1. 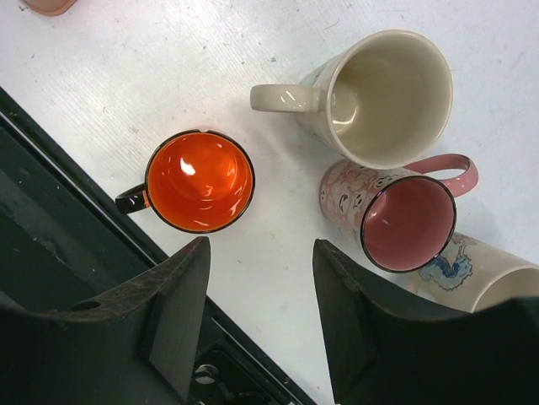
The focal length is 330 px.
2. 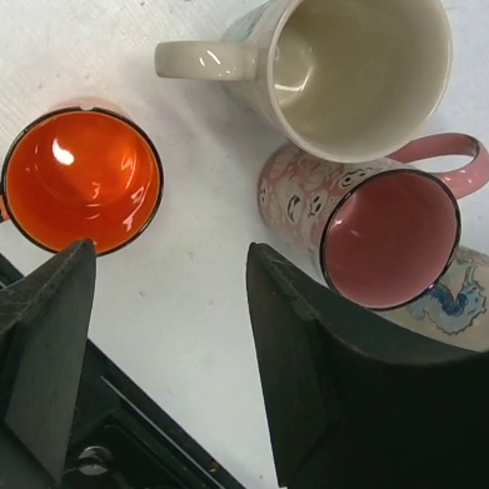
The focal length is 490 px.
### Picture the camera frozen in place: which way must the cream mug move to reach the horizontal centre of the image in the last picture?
Left.

